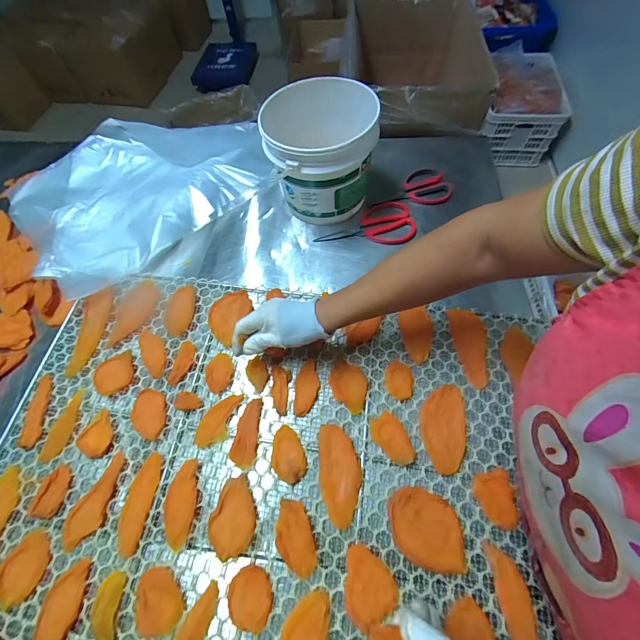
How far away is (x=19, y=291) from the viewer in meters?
0.59

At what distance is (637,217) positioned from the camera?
0.22 meters

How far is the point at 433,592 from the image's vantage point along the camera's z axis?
1.367ft

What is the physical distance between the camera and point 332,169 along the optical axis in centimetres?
51.6

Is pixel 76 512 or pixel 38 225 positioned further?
pixel 38 225

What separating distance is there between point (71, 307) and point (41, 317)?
0.06 m

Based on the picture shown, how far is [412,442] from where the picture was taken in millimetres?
476

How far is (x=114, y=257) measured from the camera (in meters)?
0.61

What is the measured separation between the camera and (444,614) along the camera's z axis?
0.41 metres

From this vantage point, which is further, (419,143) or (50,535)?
(419,143)

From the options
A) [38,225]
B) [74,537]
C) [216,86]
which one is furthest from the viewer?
[216,86]

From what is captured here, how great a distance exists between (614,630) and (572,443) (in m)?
0.10

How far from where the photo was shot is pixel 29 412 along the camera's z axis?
50.3cm

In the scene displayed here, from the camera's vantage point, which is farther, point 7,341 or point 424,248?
point 7,341

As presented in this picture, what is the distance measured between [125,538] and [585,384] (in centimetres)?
51.3

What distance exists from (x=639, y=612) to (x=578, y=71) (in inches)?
68.80

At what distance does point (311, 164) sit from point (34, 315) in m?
0.55

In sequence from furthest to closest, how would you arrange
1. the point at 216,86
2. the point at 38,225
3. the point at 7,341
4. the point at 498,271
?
the point at 216,86 → the point at 38,225 → the point at 7,341 → the point at 498,271

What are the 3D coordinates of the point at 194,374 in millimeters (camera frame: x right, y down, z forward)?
(-193, 81, 520)

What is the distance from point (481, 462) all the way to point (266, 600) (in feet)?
1.00

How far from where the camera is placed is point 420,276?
1.280ft

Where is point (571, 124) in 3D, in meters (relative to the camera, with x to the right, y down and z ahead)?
(0.985, -0.772, 1.317)

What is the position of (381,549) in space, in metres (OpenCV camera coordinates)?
(0.071, 0.270, 0.430)
